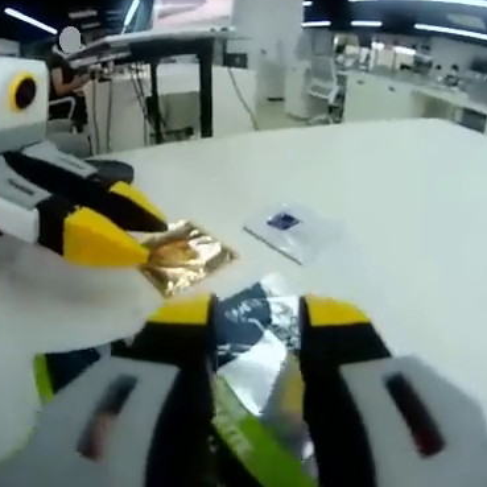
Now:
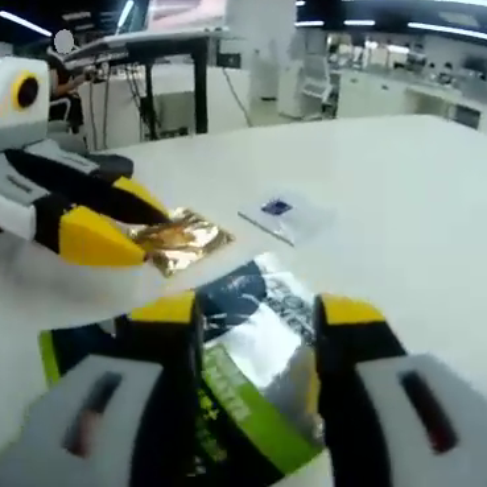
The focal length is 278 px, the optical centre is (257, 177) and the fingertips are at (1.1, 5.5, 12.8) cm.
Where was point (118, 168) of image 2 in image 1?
[118, 174]
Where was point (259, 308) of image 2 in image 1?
[264, 335]
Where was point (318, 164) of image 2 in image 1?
[326, 172]
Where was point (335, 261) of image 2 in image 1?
[344, 282]
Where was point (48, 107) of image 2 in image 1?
[46, 108]
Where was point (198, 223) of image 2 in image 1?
[200, 238]
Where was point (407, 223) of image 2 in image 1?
[417, 238]
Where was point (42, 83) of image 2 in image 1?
[40, 84]
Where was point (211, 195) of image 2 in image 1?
[214, 206]
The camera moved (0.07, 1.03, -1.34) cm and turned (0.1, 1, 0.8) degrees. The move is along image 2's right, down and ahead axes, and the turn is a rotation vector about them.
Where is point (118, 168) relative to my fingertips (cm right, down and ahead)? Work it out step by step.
In image 1: (118, 174)
Lens distortion: too large to triangulate
Depth ≈ 27.9 cm
Right of the camera ≈ -15.3 cm
Down from the camera ≈ -1.0 cm
From the fingertips = (right, down, depth) - fingertips = (-15.3, -1.0, 27.9) - (1.1, 5.5, 12.8) = (-16.4, -6.5, 15.1) cm
Is that point where the fingertips would close? no
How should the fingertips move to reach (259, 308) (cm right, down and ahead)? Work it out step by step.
In image 1: (264, 335)
Lens distortion: too large to triangulate
Depth ≈ 14.3 cm
Right of the camera ≈ 0.1 cm
Down from the camera ≈ 7.3 cm
From the fingertips = (right, down, depth) - fingertips = (0.1, 7.3, 14.3) - (1.1, 5.5, 12.8) = (-1.0, 1.8, 1.5) cm
Is that point where the fingertips would close? no
